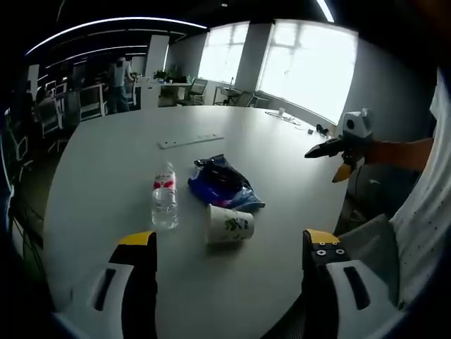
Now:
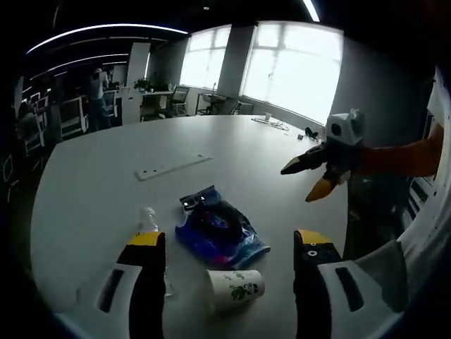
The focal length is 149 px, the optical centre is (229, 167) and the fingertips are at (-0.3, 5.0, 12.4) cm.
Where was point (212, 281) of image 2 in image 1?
[211, 210]
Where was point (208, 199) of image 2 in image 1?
[218, 163]
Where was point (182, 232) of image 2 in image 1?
[194, 183]
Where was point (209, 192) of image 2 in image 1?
[219, 159]
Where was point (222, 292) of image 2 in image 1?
[217, 220]
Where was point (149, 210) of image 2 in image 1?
[169, 164]
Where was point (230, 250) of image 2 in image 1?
[229, 196]
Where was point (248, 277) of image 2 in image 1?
[241, 214]
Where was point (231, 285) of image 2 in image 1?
[226, 215]
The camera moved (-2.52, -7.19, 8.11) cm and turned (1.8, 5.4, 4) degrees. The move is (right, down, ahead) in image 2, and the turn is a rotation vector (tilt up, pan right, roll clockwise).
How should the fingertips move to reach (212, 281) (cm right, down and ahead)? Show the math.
Same point in image 1: (211, 210)
Lens distortion: too large to triangulate
Depth ≈ 15.5 cm
Right of the camera ≈ -2.3 cm
Down from the camera ≈ 15.2 cm
From the fingertips = (right, down, depth) - fingertips = (-2.3, 15.2, 15.5) - (-0.3, 5.0, 12.4) = (-2.0, 10.2, 3.1) cm
Is that point where the fingertips would close? no
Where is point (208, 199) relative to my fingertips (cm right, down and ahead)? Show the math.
Same point in image 1: (218, 163)
Lens distortion: small
Without the rotation = (218, 163) rotated by (-1.8, -5.4, -4) degrees = (204, 169)
Shift in y = 169 - 199 = -30 px
Pixels from centre = 169 - 167 = 2 px
Depth = (focal length * move down - pixels from centre * move ahead) / shift = (149 * (-7.19) - 2 * 8.11) / (-30) = (-1071.31 - 16.22) / (-30) = -1087.53 / (-30) = 36.3 cm
Right of the camera = (x - centre x) * depth / focal length = (208 - 229) * 36.3 / 149 = -5.1 cm
Down from the camera = (y - centre y) * depth / focal length = (199 - 167) * 36.3 / 149 = 7.8 cm
From the fingertips = (right, down, depth) - fingertips = (-5.1, 7.8, 36.3) - (-0.3, 5.0, 12.4) = (-4.8, 2.8, 23.9) cm
Is that point where the fingertips would close? no
